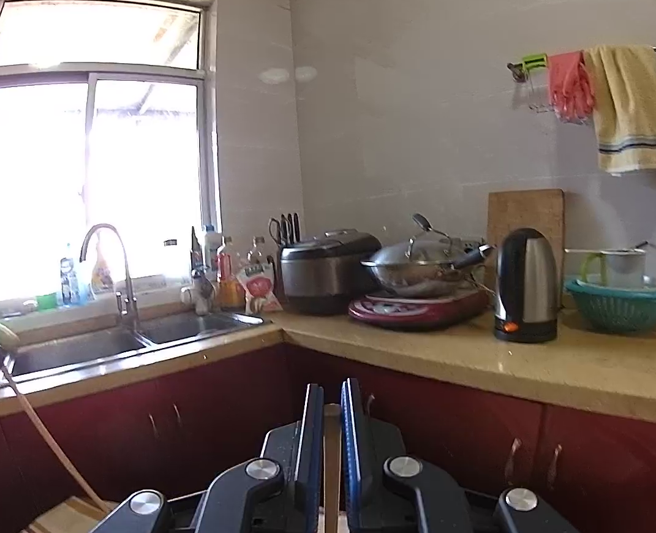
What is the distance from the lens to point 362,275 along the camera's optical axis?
3.817ft

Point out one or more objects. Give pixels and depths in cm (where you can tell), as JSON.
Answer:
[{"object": "hanging chopstick", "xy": [331, 495]}, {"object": "kettle", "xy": [525, 287], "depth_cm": 68.6}, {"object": "green basket", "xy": [617, 305], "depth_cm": 63.0}, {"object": "L-shaped counter", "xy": [587, 373], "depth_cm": 50.1}]

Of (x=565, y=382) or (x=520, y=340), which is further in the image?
(x=520, y=340)

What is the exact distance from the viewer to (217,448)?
88.4 cm

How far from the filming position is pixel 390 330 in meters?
0.913

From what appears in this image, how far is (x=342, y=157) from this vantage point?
5.382ft

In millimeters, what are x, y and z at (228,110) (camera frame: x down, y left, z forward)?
(-723, 453, 1580)

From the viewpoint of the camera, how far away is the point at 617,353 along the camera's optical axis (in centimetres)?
55.4

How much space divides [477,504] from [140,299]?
1451mm

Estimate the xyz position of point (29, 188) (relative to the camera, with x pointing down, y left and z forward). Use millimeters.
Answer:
(-340, 1159, 1102)

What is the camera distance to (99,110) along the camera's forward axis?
1.289m

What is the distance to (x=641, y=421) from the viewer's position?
1.254 feet

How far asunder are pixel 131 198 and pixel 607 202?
1703 millimetres

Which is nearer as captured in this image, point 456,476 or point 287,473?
point 287,473

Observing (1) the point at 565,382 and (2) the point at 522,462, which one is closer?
(1) the point at 565,382

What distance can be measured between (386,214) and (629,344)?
1044 mm

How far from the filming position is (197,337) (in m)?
0.972

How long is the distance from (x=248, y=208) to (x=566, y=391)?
145.9cm
